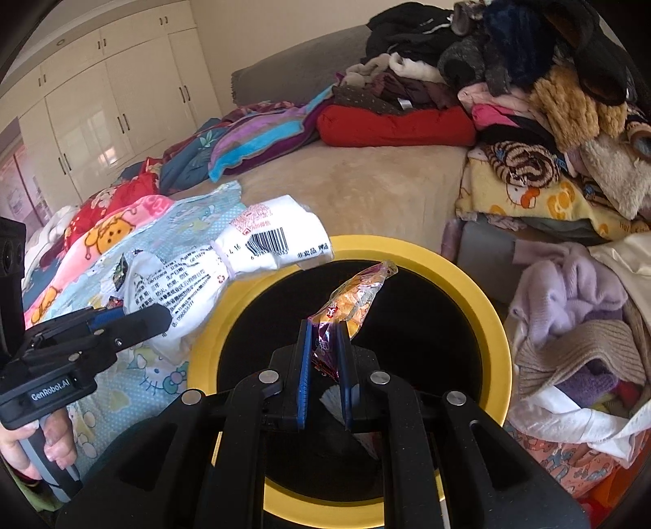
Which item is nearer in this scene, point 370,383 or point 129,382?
point 370,383

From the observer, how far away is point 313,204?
0.453 meters

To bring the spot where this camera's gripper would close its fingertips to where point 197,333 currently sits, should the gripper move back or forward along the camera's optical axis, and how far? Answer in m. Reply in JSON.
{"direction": "forward", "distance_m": 0.031}

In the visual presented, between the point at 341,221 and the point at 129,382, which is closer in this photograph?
the point at 129,382

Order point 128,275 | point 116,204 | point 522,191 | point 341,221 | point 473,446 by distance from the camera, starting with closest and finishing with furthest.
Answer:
point 473,446, point 128,275, point 341,221, point 522,191, point 116,204

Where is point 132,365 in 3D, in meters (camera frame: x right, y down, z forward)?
(-0.248, 0.128, 0.234)

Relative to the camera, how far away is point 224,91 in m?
2.210

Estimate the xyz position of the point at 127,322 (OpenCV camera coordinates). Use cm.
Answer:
(-11.1, 3.2, 10.6)

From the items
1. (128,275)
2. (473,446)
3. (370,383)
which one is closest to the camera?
(473,446)

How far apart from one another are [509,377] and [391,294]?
161mm

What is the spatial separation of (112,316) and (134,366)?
175mm

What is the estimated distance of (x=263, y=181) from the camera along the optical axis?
2.093 ft

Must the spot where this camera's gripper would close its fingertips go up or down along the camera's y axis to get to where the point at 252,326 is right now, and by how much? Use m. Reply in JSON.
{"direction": "down", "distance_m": 0.024}

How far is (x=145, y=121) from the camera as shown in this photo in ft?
6.121

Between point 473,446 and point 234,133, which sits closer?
point 473,446

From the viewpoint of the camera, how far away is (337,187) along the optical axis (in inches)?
19.30

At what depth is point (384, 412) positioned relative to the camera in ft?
0.217

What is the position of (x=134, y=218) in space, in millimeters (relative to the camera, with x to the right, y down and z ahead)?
(-574, -148, 589)

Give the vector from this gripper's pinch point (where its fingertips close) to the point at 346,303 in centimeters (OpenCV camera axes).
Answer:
(1.1, -1.7, 0.0)

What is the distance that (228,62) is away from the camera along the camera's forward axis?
1851 mm

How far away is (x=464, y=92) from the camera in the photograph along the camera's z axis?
0.492 m

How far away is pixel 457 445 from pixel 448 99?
2.824ft

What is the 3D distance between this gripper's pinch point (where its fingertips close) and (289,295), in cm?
14.5

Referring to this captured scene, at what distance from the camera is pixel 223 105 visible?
2.398 metres

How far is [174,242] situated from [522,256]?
2.645 feet

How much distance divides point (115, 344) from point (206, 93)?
10.824ft

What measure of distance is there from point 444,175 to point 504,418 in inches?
23.28
